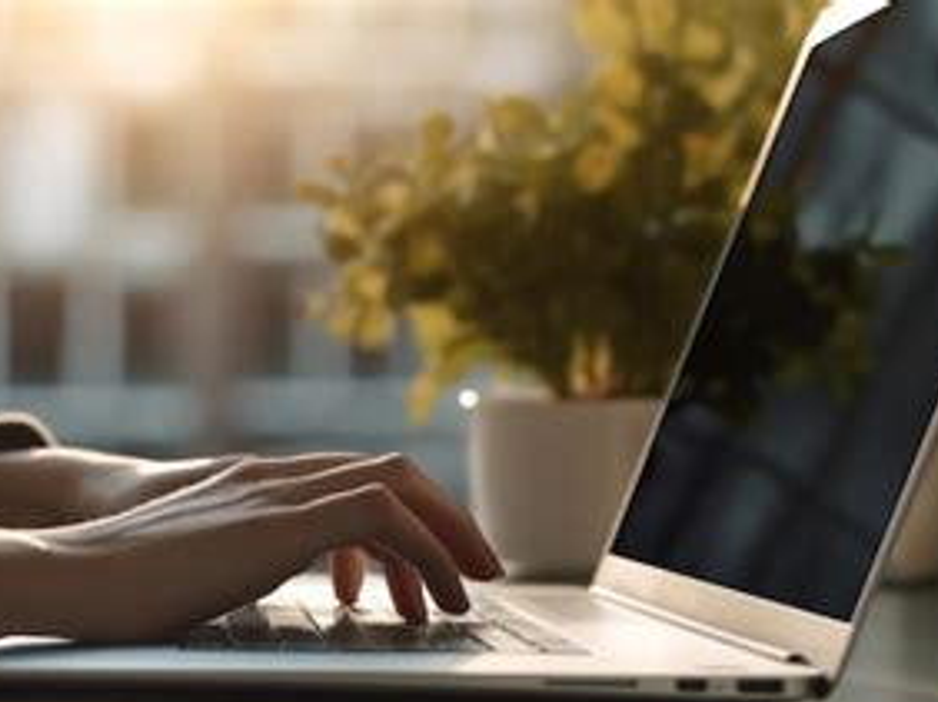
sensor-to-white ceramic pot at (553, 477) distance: 7 feet
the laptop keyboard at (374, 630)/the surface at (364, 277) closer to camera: the laptop keyboard at (374, 630)
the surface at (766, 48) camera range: 7 feet
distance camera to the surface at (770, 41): 7 feet
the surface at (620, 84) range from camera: 7 feet
